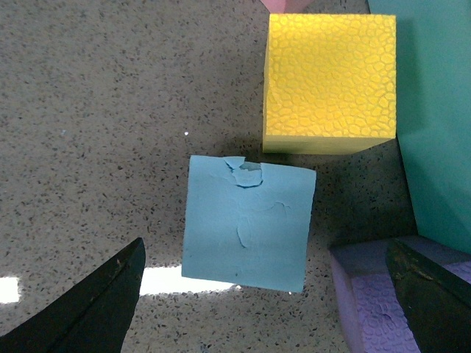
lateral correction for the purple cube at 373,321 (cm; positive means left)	-5.3
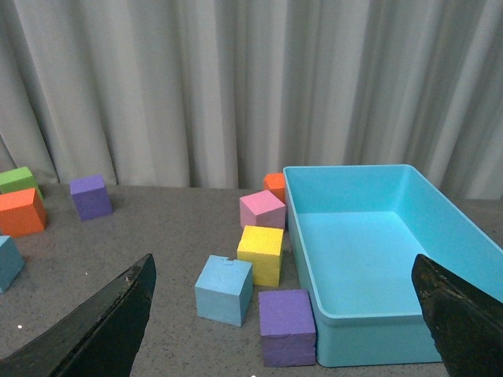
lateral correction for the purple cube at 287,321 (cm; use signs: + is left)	-3.0
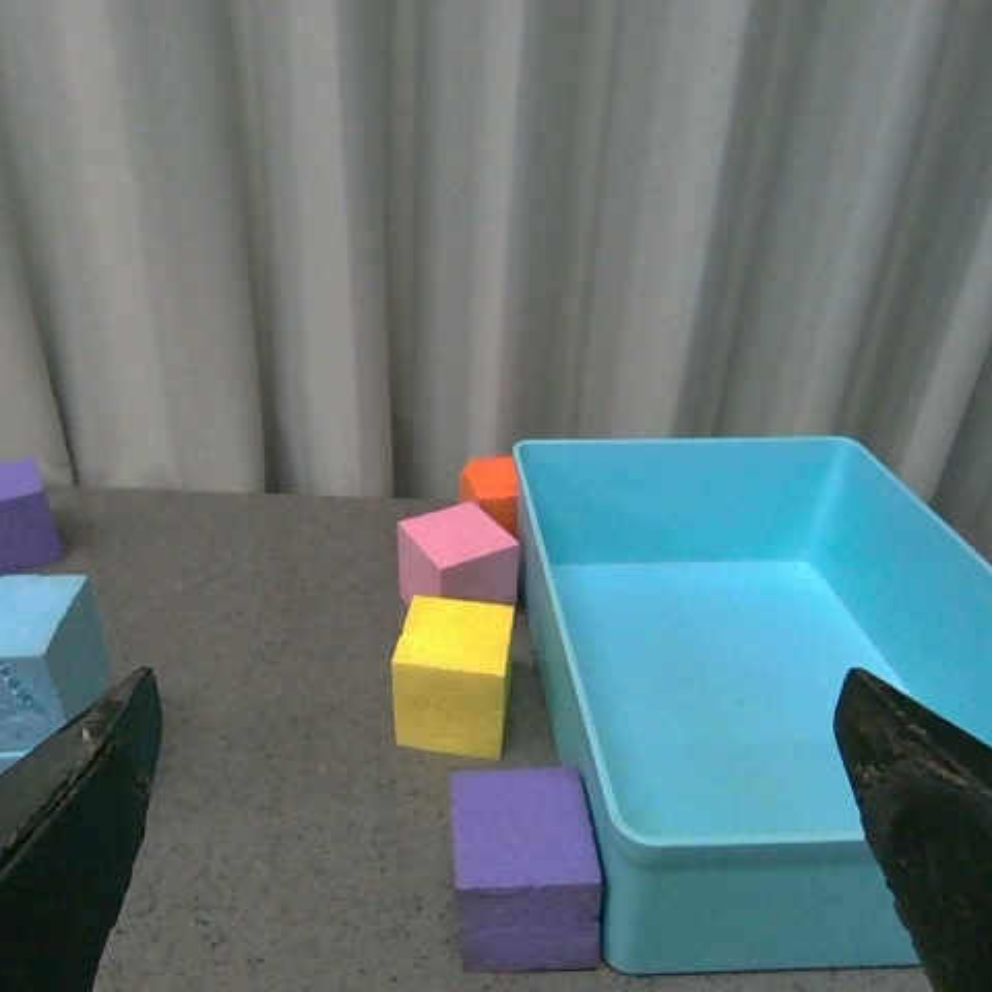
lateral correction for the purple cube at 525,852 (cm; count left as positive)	-3.7
